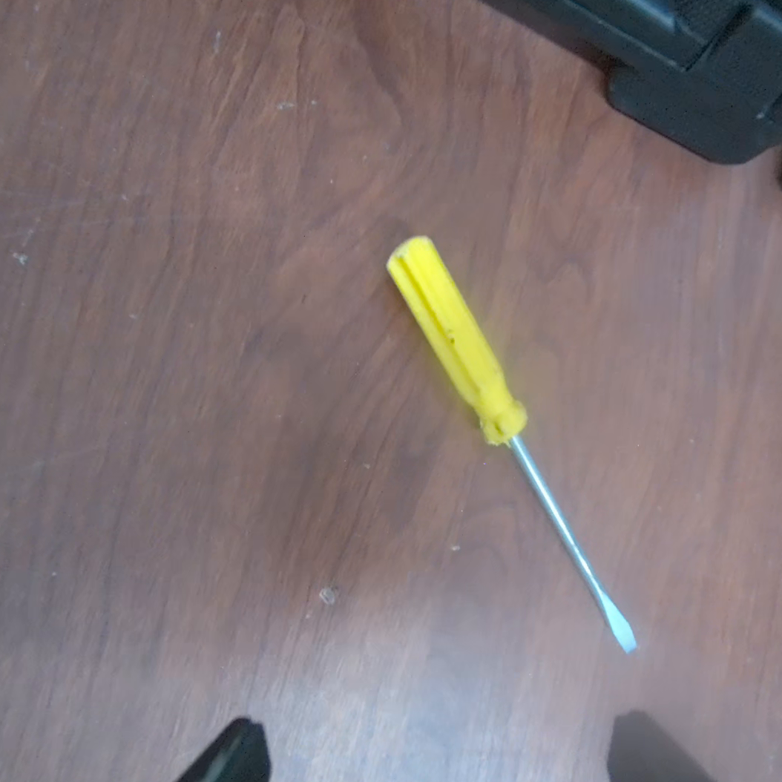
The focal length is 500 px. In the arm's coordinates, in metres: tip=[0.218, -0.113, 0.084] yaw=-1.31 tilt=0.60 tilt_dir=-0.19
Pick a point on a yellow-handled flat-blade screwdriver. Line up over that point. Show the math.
Yellow-handled flat-blade screwdriver: at (422, 278)
Spot straight below the gripper: (379, 620)
Error right in the picture ~ 0.010 m
Error up in the picture ~ 0.105 m
Picture right, in the arm's axes = (cos(yaw), sin(yaw)) = (cos(-1.31), sin(-1.31)) = (0.258, -0.966)
Picture up, in the arm's axes = (-sin(yaw), cos(yaw)) = (0.966, 0.258)
Move = error right * picture right + error up * picture up = 0.010 * (0.258, -0.966) + 0.105 * (0.966, 0.258) = (0.104, 0.017) m
Target = tip + move = (0.218, -0.113) + (0.104, 0.017) = (0.322, -0.096) m
Distance to move = sqrt(0.104**2 + 0.017**2) = 0.105 m
Lined up to begin with (within 0.02 m)? 0.105 >= 0.02, so no
